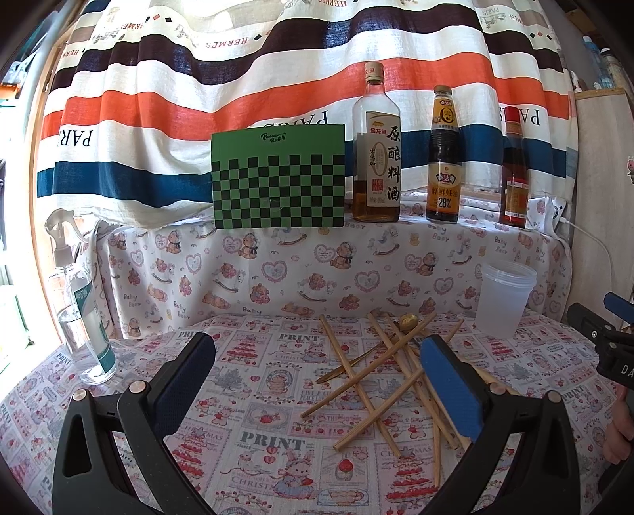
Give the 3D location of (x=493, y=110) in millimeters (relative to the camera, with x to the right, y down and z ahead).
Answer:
(297, -257, 261)

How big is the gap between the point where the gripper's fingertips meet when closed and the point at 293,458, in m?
0.121

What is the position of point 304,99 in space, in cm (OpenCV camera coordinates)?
(-2.0, -29.4, 36.0)

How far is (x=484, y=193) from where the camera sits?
0.458 m

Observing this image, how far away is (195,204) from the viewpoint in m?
0.378

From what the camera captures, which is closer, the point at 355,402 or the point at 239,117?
the point at 355,402

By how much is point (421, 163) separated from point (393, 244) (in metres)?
0.172

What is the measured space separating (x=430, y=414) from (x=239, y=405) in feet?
0.608

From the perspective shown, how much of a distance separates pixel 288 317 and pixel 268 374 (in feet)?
0.411

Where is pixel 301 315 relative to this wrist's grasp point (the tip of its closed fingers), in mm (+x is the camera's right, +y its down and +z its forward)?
(-21, 42, 234)

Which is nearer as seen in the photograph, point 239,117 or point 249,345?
point 249,345

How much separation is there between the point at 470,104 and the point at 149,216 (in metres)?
0.570

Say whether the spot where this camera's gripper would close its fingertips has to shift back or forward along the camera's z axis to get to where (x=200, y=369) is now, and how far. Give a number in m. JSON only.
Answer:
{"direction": "back", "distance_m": 0.043}

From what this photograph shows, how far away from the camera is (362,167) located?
322 mm

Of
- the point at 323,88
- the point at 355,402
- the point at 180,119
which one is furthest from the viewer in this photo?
the point at 323,88

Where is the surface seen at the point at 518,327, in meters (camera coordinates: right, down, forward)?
(0.348, 0.107, 0.300)

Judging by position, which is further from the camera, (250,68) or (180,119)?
(180,119)

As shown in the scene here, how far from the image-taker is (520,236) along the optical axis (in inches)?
12.78

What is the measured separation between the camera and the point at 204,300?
0.363 metres

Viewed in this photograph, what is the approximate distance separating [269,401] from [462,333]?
0.944 feet

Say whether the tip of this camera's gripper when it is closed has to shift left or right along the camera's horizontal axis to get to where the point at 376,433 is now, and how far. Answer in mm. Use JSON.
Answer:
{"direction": "right", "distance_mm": 53}

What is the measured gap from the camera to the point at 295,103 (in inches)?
14.18

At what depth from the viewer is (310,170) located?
0.285m

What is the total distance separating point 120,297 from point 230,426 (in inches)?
13.80

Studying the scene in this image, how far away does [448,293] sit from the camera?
1.184ft

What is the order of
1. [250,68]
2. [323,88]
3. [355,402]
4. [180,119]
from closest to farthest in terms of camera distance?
[355,402] → [250,68] → [180,119] → [323,88]

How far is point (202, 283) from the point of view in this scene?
13.83 inches
